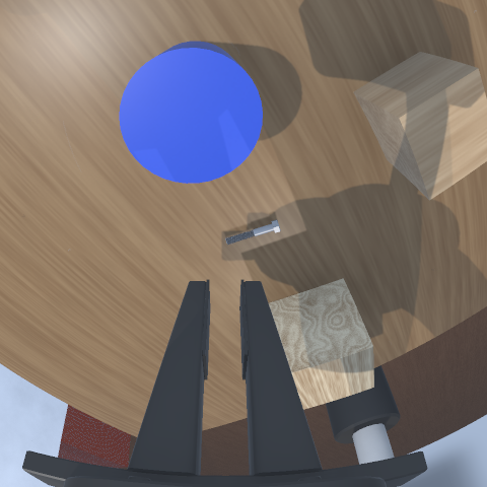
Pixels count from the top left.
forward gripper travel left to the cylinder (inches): 0.2
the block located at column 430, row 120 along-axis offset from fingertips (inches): 0.9
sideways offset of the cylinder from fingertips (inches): 0.4 to the left
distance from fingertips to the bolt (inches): 2.3
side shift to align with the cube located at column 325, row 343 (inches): 2.2 to the right
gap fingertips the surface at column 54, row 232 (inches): 4.4
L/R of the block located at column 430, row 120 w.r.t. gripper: right
